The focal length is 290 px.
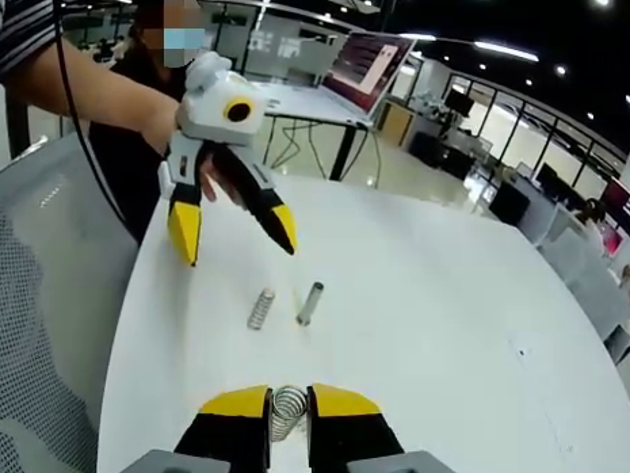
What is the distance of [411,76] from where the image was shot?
5.05m

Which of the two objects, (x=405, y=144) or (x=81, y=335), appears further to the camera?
(x=405, y=144)

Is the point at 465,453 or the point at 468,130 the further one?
the point at 468,130

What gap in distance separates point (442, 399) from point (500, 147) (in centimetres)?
577.4

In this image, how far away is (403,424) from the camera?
236 mm

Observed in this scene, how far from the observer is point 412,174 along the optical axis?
12.810 feet

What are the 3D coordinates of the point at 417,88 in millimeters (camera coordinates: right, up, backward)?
(2196, 3068, -5141)

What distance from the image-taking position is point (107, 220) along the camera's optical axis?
0.27 metres

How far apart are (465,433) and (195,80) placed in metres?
0.46

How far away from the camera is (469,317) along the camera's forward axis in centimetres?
41.1

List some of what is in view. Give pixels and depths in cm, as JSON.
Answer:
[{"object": "spring", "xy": [287, 409], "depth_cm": 10.7}]

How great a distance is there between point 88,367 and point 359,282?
35.3 centimetres

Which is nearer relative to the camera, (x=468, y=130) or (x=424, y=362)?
(x=424, y=362)

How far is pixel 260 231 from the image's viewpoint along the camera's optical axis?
43.1cm

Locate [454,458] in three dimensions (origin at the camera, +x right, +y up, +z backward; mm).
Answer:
(159, -226, -209)

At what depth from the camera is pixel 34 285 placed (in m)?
0.16

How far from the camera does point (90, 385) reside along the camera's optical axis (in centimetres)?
18.1

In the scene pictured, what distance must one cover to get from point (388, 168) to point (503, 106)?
330.2 cm
